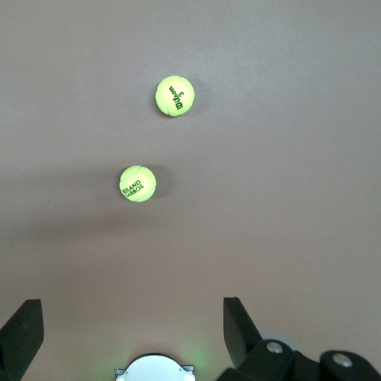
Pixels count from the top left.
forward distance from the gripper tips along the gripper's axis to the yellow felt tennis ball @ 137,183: 40.4 cm
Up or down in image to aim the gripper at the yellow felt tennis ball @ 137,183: Up
